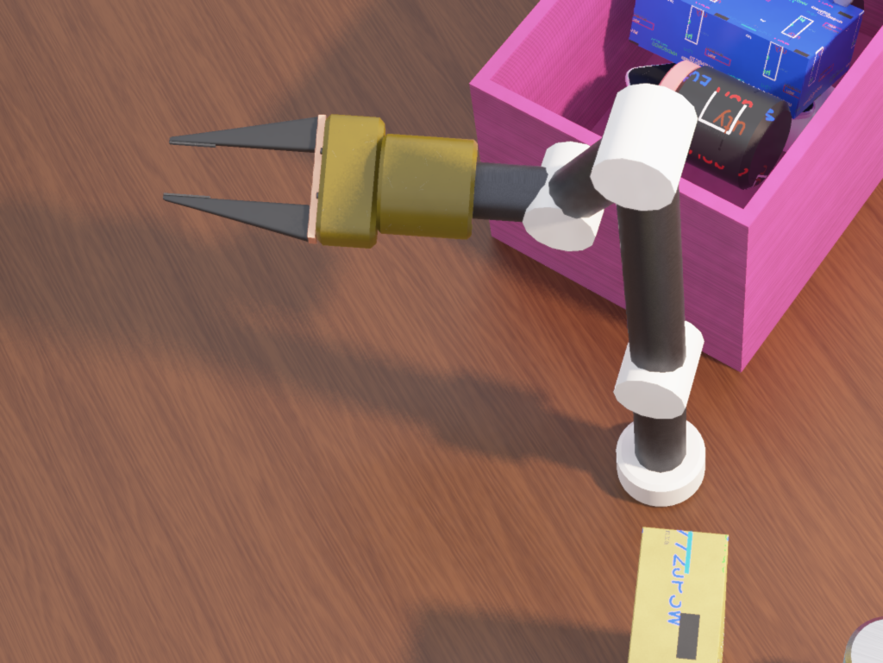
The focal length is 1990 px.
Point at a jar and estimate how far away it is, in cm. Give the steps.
Position in the image: (731, 124)
Edges: (697, 168), (738, 79)
Size in pixels = √((738 - 697)² + (168 - 79)²) = 98 px
Physical size ≈ 7.9 cm
Depth = focal length · physical size / size in pixels = 1990 · 7.9 / 98 = 160.4 cm
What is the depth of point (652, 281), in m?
1.359
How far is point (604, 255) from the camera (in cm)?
167.2
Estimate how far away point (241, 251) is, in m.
1.798
